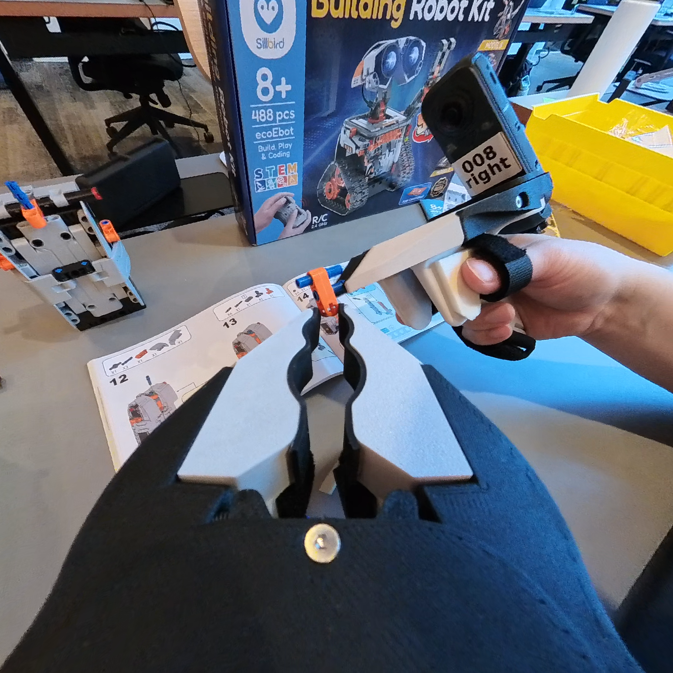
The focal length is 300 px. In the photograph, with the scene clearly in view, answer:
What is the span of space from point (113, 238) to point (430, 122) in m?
0.25

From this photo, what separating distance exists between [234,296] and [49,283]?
0.13m

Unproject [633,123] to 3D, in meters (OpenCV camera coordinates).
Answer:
(0.504, -0.362, 0.514)

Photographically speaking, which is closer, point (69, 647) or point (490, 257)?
point (69, 647)

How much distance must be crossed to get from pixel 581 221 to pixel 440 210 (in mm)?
231

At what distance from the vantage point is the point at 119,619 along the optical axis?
42 mm

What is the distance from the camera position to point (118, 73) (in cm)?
153.4

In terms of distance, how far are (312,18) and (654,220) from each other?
1.625 feet

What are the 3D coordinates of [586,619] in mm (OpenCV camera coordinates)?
(38, 43, 46)

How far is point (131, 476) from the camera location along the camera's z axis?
0.06 meters

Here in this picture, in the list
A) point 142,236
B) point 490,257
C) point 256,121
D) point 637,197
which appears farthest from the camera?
point 637,197

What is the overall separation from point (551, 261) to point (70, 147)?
2751 mm

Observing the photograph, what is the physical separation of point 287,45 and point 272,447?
0.981ft

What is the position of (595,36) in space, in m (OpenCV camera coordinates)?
(2.732, -3.175, 3.189)

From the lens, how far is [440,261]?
15.3 cm

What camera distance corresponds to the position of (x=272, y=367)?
0.312 ft

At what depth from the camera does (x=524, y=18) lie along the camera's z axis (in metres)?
1.85

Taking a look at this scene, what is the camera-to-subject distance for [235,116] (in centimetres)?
24.8

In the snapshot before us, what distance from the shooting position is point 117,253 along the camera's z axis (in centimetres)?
23.3

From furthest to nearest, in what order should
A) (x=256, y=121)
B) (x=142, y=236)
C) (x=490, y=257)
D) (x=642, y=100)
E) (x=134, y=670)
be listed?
(x=642, y=100) → (x=142, y=236) → (x=256, y=121) → (x=490, y=257) → (x=134, y=670)

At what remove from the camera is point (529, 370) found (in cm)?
28.9

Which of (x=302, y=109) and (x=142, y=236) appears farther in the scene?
(x=142, y=236)

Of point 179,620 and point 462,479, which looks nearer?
point 179,620
